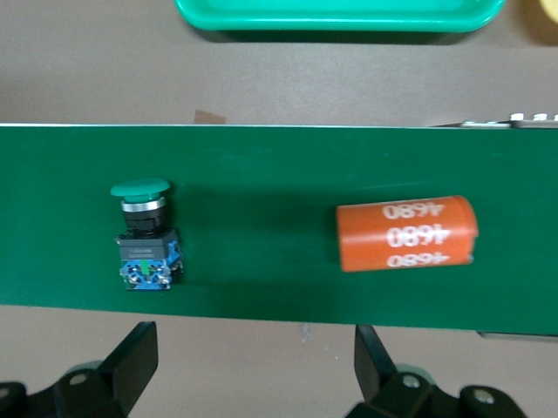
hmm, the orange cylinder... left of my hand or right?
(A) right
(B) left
A
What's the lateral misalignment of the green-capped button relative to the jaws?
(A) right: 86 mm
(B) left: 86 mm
B
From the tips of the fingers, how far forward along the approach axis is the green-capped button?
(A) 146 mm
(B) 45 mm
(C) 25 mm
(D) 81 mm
D
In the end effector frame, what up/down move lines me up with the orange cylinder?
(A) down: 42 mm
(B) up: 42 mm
B
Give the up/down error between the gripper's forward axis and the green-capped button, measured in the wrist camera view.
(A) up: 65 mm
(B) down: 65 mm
A
